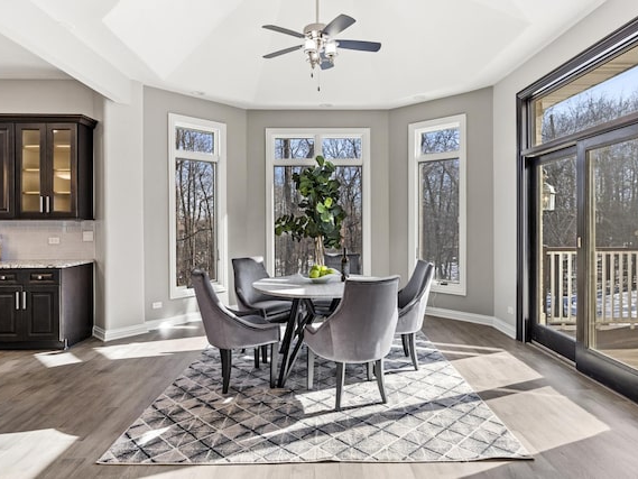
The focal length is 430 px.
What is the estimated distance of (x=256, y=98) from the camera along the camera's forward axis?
235 inches

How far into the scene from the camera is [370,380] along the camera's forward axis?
141 inches

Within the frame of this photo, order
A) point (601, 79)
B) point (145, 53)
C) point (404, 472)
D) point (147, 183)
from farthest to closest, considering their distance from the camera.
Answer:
point (147, 183) → point (145, 53) → point (601, 79) → point (404, 472)

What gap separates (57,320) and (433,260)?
15.4 feet

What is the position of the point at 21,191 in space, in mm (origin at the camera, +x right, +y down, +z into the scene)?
(-3332, -541, 4902)

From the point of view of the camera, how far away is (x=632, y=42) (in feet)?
10.4

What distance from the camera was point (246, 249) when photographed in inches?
253

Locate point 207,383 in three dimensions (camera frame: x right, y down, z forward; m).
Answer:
(-0.92, 1.19, 3.58)

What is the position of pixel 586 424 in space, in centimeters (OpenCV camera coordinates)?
(175, 121, 279)

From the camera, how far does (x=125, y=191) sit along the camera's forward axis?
5.15 metres

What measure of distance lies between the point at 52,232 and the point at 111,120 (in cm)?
153

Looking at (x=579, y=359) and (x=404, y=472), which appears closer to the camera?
(x=404, y=472)

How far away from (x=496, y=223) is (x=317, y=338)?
3327 millimetres

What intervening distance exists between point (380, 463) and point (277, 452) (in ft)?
1.93

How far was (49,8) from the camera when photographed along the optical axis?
3.49 m

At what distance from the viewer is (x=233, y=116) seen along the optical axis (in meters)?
6.30

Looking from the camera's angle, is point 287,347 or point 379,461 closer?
point 379,461

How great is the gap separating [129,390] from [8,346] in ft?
7.09

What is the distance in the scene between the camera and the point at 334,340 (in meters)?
2.99

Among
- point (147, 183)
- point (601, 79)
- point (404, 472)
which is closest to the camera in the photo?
point (404, 472)

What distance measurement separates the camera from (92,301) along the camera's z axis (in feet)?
17.0

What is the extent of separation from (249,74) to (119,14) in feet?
6.49

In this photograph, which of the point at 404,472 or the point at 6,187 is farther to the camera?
the point at 6,187
